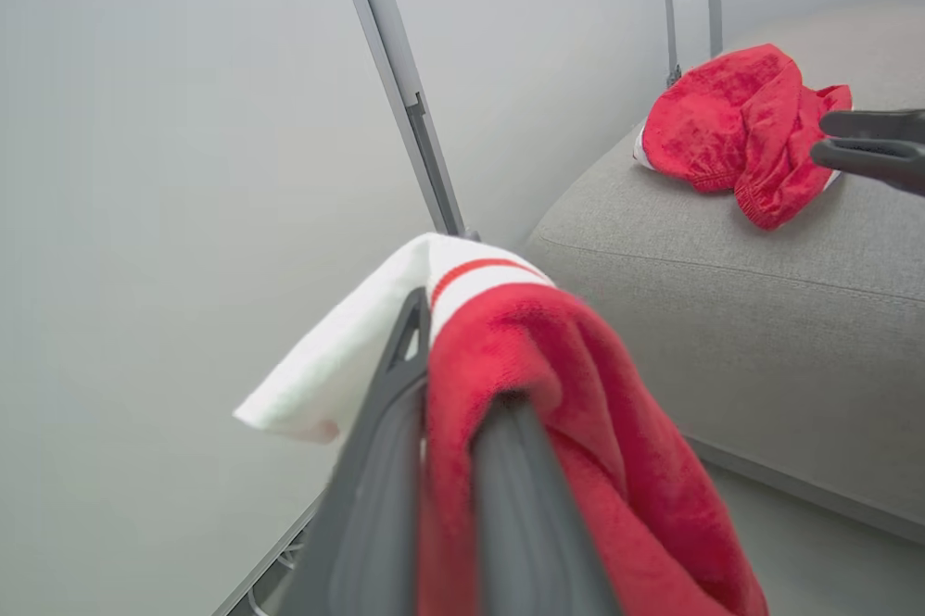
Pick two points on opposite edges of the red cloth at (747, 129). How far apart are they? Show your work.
Actual span ≈ 14.2 cm
Edges: (714, 191), (788, 56)
Span in the image = √((788 − 714)² + (191 − 56)²) = 154 px
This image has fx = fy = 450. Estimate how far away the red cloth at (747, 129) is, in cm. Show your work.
Distance = focal length × actual span ÷ span in the image = 450 × 14.2 ÷ 154 = 41.5 cm
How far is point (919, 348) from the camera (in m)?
0.31
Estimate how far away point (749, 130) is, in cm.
40.9
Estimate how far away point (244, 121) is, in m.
0.51
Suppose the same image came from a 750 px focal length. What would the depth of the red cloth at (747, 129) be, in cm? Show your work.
Distance = focal length × actual span ÷ span in the image = 750 × 14.2 ÷ 154 = 69.2 cm
